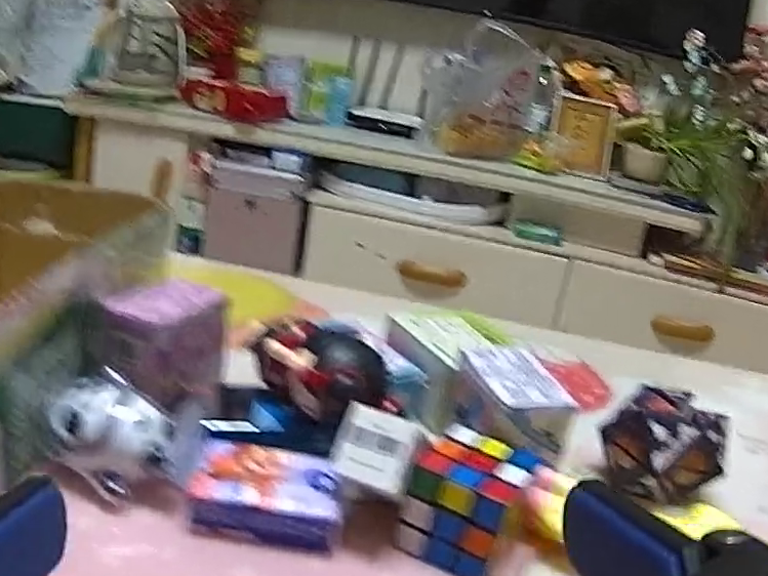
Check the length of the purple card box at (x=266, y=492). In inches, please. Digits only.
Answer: 2.9
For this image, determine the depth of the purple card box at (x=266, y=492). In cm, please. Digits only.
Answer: 35.3
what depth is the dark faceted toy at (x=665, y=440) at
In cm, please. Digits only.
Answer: 40.7
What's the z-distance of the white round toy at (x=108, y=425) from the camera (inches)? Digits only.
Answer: 14.2
